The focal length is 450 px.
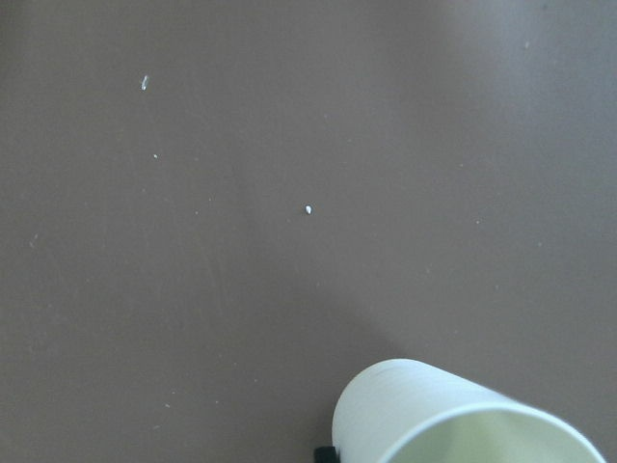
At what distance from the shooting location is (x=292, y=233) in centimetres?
20.4

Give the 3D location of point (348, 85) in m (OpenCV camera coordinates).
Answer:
(0.019, -0.071, 0.213)

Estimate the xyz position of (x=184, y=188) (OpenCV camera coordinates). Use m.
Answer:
(-0.057, -0.021, 0.205)

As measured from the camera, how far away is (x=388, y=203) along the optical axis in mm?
208

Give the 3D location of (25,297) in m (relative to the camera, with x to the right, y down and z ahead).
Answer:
(-0.125, 0.028, 0.197)

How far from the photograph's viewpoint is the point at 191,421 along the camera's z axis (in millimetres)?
194

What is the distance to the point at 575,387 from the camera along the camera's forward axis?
0.662 feet

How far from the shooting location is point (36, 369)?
194 millimetres

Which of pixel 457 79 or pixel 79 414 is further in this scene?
pixel 457 79

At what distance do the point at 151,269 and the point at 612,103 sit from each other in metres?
0.233

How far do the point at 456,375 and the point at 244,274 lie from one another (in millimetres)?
105

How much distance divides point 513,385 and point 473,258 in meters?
0.059

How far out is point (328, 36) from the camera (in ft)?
0.706

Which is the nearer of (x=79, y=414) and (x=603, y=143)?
(x=79, y=414)

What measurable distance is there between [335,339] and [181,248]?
0.080 m

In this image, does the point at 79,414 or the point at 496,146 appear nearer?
the point at 79,414

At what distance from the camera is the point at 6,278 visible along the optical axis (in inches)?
7.77

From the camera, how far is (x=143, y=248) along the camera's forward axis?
0.660ft

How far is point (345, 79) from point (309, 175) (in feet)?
0.162

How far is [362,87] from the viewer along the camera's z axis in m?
0.213

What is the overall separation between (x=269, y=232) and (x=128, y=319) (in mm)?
73
